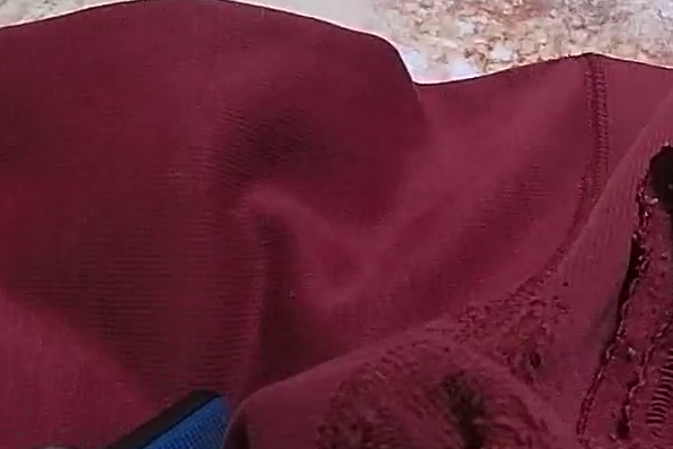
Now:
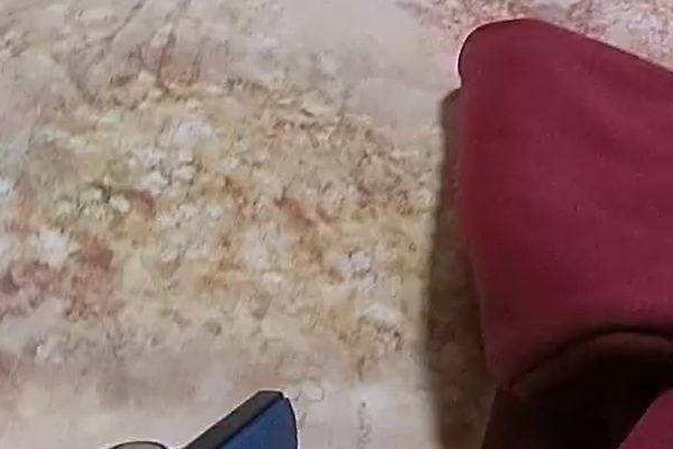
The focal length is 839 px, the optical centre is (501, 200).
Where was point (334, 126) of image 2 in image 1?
hidden
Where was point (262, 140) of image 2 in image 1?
hidden
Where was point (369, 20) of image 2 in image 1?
[305, 0]
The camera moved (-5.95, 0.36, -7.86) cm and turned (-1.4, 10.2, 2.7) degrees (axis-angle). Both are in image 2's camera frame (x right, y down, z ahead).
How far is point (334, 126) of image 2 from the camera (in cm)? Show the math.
Same point in image 1: hidden, so can't triangulate
Estimated depth ≈ 26.0 cm
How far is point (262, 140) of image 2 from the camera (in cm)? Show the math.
Same point in image 1: hidden, so can't triangulate
Estimated depth ≈ 23.9 cm
